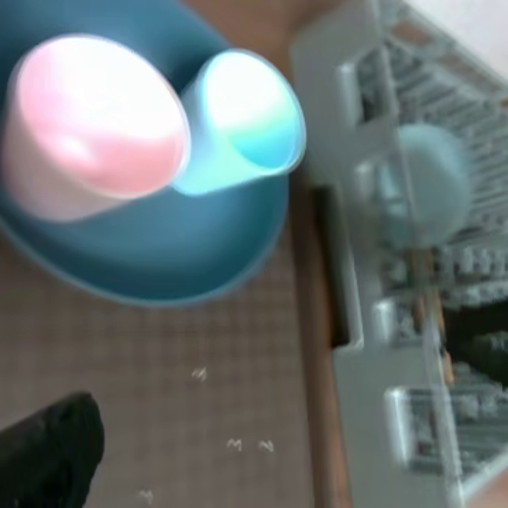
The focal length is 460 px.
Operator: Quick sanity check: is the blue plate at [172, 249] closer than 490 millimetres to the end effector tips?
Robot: yep
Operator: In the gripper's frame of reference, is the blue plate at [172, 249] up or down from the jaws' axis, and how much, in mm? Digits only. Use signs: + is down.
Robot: 60
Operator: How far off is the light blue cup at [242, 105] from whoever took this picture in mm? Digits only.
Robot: 301
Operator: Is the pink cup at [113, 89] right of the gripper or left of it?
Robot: left
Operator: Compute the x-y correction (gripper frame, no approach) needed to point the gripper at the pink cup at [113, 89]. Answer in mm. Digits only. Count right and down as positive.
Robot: [-97, -47]
